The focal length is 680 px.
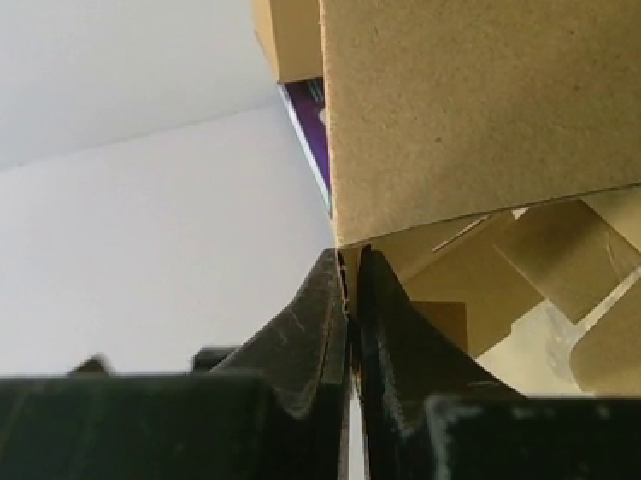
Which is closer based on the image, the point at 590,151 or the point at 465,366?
the point at 465,366

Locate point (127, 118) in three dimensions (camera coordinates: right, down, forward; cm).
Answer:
(-26.9, -17.1, 94.8)

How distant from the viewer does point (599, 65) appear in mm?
112

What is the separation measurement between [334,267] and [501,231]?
0.149 m

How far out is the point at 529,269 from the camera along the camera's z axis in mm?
256

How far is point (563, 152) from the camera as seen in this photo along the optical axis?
0.110 meters

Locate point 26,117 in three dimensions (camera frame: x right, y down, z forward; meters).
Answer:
(-0.378, -0.159, 0.878)

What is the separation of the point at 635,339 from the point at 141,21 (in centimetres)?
69.0

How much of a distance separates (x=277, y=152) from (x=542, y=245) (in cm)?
76.7

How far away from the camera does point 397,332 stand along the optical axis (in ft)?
0.319

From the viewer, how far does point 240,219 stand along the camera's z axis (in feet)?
3.149

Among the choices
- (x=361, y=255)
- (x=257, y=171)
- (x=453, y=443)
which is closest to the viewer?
(x=453, y=443)

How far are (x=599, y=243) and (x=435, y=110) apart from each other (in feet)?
0.533

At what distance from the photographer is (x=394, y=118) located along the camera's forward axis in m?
0.122

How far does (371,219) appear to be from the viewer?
0.118 meters

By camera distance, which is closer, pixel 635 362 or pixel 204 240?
pixel 635 362

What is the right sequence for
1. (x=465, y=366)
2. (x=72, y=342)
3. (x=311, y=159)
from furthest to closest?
(x=72, y=342) → (x=311, y=159) → (x=465, y=366)

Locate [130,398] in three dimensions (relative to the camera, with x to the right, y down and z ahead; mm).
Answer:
(-9, 8, 35)

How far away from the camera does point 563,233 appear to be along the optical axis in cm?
25.8

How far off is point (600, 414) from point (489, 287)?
0.778 ft

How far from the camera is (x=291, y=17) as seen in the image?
1.955ft

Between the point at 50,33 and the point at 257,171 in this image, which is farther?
the point at 257,171

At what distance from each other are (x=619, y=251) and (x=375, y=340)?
19.3 cm
